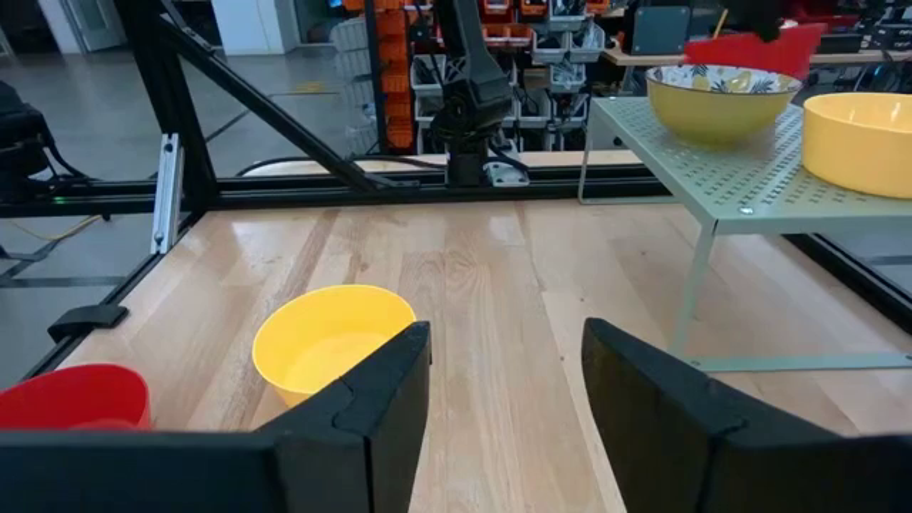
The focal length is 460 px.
[request] What's the distance between the gripper's fingertips and the yellow bowl seen at (331, 342)?
[reply] 12.2 inches
